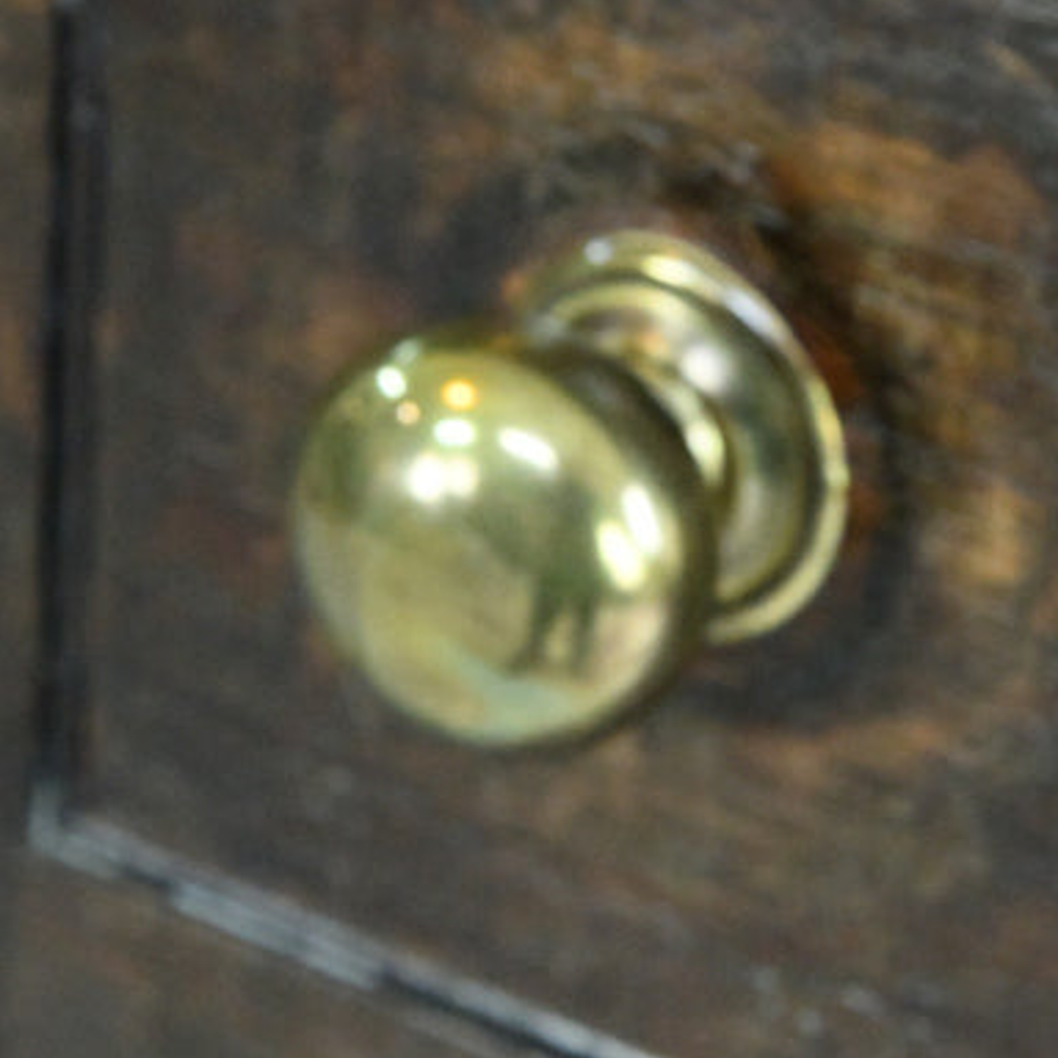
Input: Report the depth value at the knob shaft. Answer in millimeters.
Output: about 343 mm
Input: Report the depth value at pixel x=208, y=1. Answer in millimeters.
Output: about 375 mm
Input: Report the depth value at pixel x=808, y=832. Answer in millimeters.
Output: about 375 mm
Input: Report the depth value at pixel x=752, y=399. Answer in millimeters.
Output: about 363 mm
